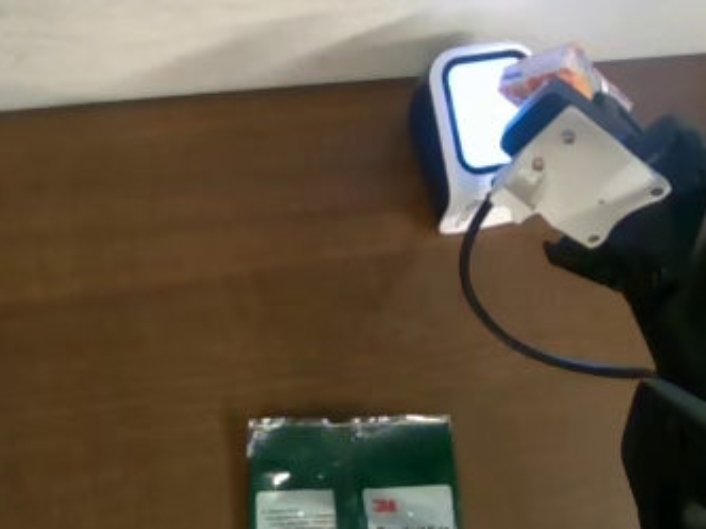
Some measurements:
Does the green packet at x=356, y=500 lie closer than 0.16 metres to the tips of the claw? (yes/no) No.
